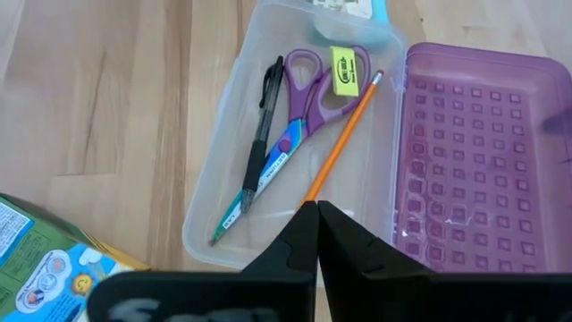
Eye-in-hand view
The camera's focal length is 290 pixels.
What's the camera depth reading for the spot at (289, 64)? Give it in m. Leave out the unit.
0.253
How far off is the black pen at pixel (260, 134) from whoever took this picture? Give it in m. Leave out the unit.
0.224
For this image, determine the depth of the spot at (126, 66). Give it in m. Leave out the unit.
0.240
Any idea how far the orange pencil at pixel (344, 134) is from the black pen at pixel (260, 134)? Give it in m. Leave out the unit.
0.068
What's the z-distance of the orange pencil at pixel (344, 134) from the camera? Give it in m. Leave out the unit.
0.234
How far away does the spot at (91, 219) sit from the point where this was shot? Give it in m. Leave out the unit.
0.198
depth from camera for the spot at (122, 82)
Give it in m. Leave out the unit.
0.235
